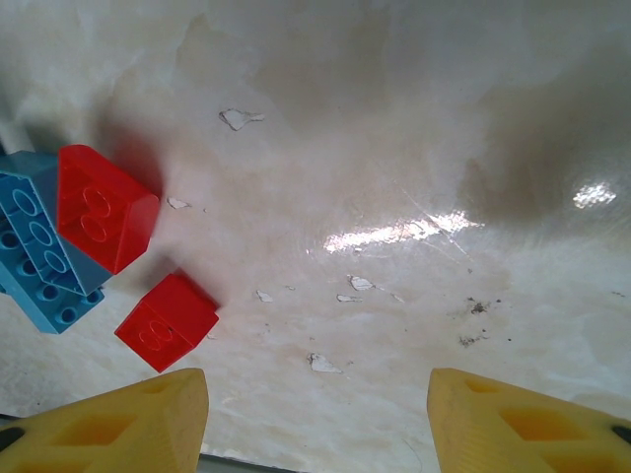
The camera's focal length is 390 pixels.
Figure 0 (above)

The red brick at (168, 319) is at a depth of 16.9 centimeters.
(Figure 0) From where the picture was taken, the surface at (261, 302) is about 17.4 centimeters away.
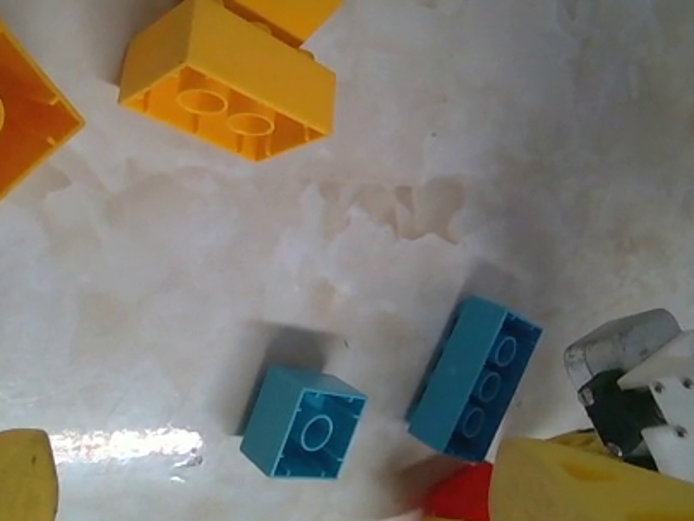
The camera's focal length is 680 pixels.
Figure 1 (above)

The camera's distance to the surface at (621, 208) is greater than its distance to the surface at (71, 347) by 18.0 centimeters.
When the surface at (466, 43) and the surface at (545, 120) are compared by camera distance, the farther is the surface at (545, 120).
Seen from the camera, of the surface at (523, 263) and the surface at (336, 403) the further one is the surface at (523, 263).
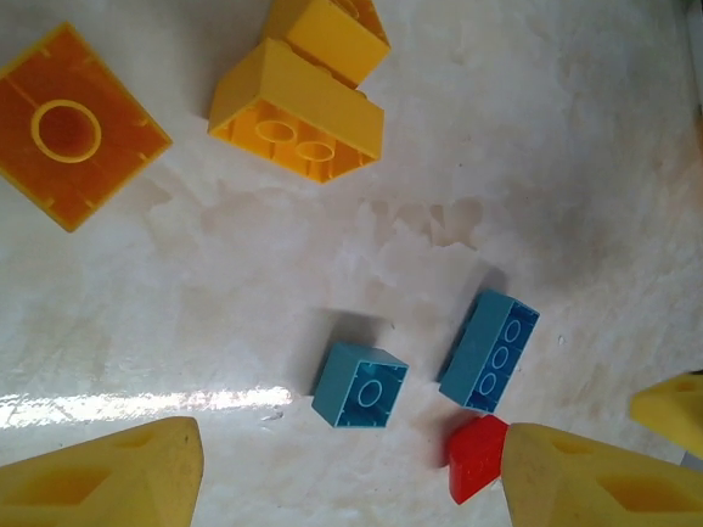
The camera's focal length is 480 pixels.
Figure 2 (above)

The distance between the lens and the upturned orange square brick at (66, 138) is 10.6 centimeters.
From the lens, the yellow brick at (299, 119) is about 14.0 centimeters away.
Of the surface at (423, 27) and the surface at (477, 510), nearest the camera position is the surface at (423, 27).
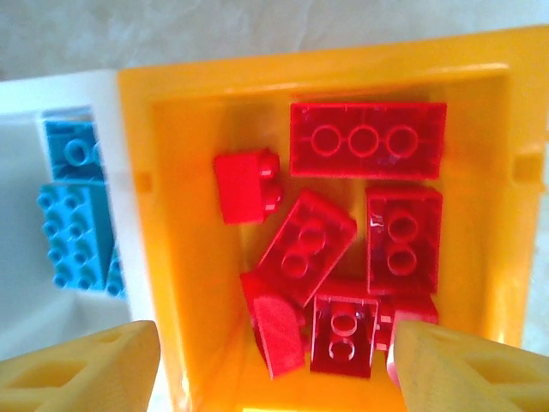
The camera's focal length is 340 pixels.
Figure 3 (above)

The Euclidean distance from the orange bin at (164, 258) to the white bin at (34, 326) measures 13.9 centimeters.
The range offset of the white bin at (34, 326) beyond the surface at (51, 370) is 12.6 centimeters.
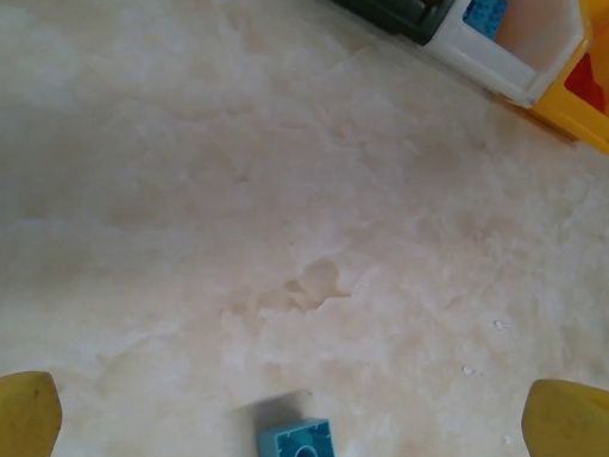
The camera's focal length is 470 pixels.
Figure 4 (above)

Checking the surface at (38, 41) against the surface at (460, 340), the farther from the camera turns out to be the surface at (460, 340).
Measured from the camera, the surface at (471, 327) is 33.7 centimeters away.
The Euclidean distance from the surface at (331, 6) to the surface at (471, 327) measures 26.3 centimeters.
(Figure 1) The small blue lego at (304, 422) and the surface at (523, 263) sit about 14.3 centimeters from each other.
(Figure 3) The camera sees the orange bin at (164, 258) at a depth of 11.8 centimeters.
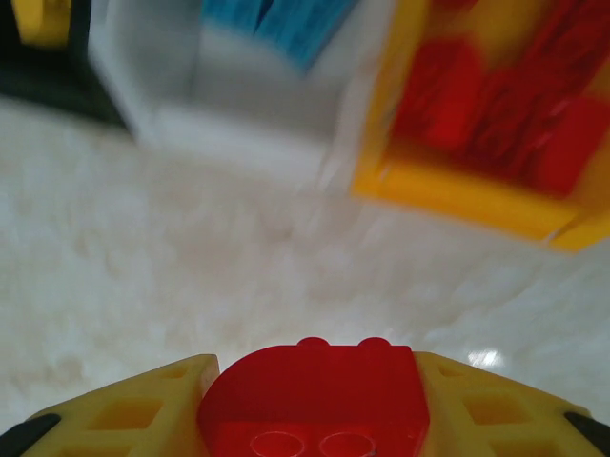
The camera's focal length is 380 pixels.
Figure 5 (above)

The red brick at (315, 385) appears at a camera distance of 7.7 centimeters.
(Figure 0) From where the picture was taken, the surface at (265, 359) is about 19.8 centimeters away.
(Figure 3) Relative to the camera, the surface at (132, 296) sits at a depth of 12.4 centimeters.
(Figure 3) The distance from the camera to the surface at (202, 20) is 16.8 centimeters.
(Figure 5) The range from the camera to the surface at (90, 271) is 27.5 centimeters.
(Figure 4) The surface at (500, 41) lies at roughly 45.8 centimeters from the camera.
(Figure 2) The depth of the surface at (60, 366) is 15.2 centimeters.
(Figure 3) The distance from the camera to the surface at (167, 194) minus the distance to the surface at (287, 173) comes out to -5.4 centimeters.
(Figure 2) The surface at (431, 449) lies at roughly 28.7 centimeters from the camera.
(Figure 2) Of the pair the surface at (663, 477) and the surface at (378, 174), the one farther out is the surface at (378, 174).
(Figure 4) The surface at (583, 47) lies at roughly 39.0 centimeters from the camera.
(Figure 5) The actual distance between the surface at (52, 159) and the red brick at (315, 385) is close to 26.9 centimeters.
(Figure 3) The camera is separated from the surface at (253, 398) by 17.4 centimeters.
